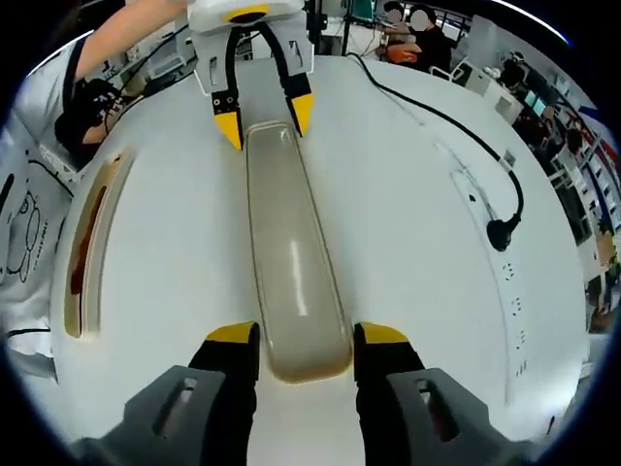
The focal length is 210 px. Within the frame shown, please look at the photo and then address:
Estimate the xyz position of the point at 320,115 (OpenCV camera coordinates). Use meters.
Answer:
(0.017, -0.149, 0.229)

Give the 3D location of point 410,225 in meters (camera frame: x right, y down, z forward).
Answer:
(0.089, -0.005, 0.160)

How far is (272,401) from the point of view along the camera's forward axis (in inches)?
3.86

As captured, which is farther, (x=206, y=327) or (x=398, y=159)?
(x=398, y=159)

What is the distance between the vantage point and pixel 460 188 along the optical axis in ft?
0.61

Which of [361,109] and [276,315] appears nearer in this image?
[276,315]

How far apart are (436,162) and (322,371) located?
0.25 m

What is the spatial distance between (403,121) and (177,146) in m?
0.31

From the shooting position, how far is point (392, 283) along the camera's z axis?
0.14 meters

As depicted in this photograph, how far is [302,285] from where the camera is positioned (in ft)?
0.42

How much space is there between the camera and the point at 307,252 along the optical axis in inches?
5.43

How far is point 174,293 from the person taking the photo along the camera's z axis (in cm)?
12.6

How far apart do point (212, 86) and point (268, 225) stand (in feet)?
0.44

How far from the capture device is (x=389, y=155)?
199mm

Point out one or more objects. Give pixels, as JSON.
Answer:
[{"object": "open beige case tray", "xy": [89, 243]}, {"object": "plug", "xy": [500, 231]}]

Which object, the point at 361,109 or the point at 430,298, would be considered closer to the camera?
the point at 430,298

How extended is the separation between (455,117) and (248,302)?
0.46 meters

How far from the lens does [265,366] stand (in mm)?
107
